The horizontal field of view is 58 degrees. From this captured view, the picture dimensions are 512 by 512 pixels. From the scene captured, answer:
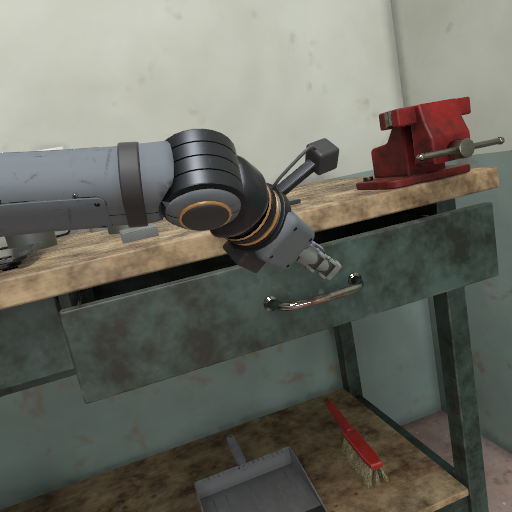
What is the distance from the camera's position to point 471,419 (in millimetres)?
939

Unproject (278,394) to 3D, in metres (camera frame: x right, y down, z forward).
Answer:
(0.071, 0.440, 1.462)

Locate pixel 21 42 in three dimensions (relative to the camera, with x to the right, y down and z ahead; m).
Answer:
(-0.574, -0.523, 1.127)

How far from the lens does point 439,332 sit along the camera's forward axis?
932 millimetres

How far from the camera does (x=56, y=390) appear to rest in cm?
125.2

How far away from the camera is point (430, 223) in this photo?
2.227 feet

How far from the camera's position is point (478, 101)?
1.191m

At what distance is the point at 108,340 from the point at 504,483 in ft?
4.100

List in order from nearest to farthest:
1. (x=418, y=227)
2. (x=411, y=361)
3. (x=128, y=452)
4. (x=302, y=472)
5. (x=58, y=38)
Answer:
(x=418, y=227), (x=302, y=472), (x=58, y=38), (x=128, y=452), (x=411, y=361)

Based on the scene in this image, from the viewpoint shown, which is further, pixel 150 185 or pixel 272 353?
pixel 272 353

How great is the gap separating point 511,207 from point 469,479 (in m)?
0.660

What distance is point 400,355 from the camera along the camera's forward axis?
5.215 feet

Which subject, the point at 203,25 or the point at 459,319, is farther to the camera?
the point at 203,25

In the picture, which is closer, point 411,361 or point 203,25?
point 203,25

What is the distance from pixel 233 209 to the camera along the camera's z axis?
1.184ft

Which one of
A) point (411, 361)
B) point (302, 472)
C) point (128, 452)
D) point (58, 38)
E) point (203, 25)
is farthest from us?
point (411, 361)

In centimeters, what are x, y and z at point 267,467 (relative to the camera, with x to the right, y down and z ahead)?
(2.8, 51.9, 113.0)

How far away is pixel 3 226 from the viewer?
33.8cm

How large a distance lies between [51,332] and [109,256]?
0.501 ft

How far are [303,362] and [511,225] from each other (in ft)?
2.357

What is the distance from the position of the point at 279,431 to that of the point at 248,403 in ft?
0.543

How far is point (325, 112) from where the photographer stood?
1395 millimetres

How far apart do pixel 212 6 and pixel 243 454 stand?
1.212 m
